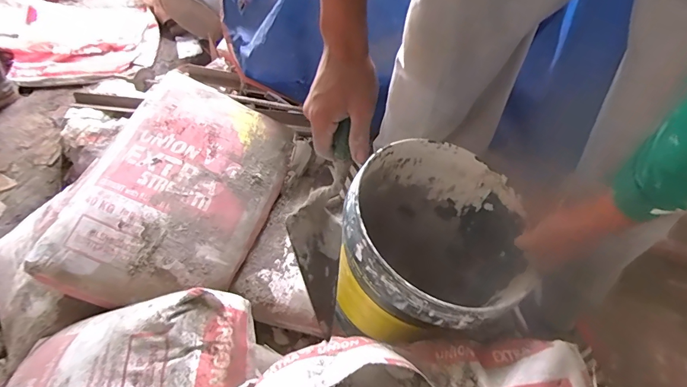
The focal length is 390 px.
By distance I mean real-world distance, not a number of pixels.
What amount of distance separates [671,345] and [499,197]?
23.21 inches

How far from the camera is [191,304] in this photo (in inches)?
24.02

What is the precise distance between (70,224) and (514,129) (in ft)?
3.099

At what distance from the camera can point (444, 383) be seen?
50.2 cm

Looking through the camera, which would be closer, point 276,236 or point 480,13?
point 480,13

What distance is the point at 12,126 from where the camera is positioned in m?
1.675

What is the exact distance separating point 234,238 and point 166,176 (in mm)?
206

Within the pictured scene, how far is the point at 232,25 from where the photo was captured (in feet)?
3.462

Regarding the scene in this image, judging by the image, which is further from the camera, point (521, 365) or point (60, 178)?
point (60, 178)

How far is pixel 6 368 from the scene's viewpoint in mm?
945

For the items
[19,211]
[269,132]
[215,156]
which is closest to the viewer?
[215,156]

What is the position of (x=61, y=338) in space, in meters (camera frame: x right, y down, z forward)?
(-0.516, 0.264, 0.714)

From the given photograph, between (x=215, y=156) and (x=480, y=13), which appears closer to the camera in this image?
(x=480, y=13)

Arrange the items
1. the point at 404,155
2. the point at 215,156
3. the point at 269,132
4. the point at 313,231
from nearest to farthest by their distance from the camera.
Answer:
the point at 313,231 < the point at 404,155 < the point at 215,156 < the point at 269,132

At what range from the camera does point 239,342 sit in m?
0.601

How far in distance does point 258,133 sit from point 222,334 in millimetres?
521

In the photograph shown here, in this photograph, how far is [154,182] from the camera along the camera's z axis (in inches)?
33.40

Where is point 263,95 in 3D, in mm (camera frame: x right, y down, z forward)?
(-276, -335, 1341)

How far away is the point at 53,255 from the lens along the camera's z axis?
768 millimetres

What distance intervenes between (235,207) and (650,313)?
3.230 ft

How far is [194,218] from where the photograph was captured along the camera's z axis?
0.827 m

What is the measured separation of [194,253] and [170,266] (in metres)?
0.050

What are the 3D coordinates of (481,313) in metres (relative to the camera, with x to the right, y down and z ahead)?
(0.186, 0.162, 0.526)
